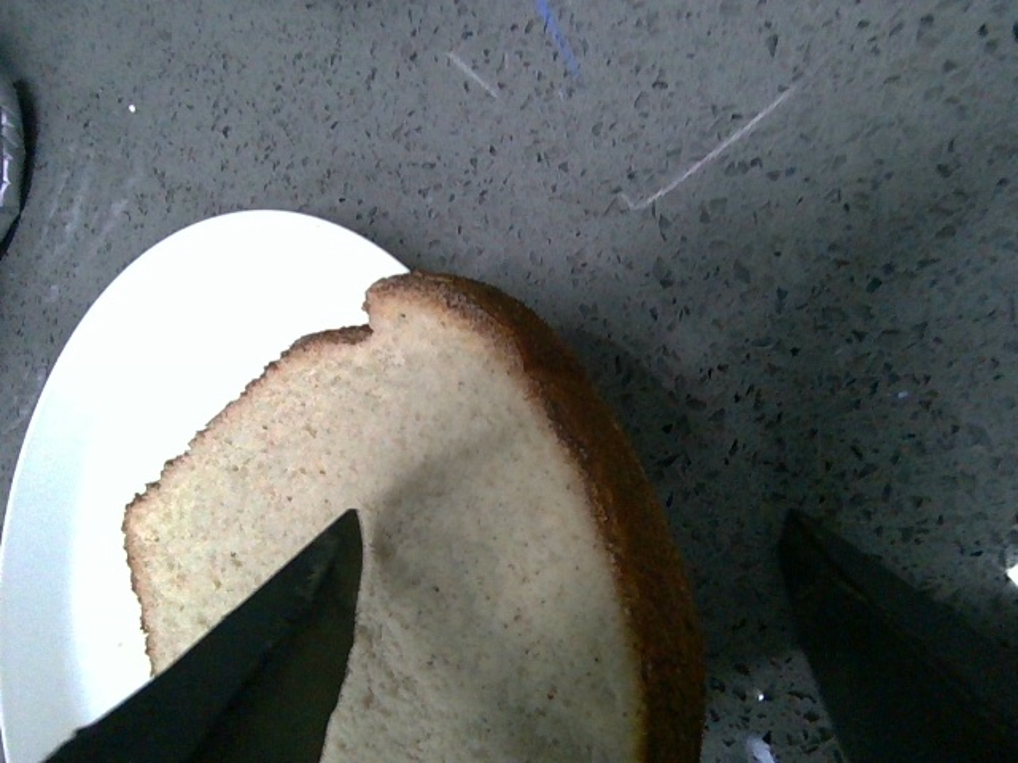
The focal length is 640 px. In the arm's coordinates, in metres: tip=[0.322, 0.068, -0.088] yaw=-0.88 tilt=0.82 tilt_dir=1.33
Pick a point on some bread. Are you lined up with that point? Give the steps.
Bread: pixel (463, 542)
Spot straight below the gripper: (559, 530)
Gap right in the picture ≈ -0.009 m
Gap up in the picture ≈ -0.002 m
Picture right, in the arm's axes = (cos(yaw), sin(yaw)) = (cos(-0.88), sin(-0.88)) = (0.637, -0.771)
Picture up, in the arm's axes = (-sin(yaw), cos(yaw)) = (0.771, 0.637)
Move = gap right × picture right + gap up × picture up = -0.009 × (0.637, -0.771) + (-0.002) × (0.771, 0.637) = (-0.007, 0.006) m
New position = tip + move = (0.322, 0.068) + (-0.007, 0.006) = (0.315, 0.074) m
Length of the move = √((-0.007)² + 0.006²) = 0.009 m
Lined up (within 0.02 m)? 0.009 < 0.02, so yes
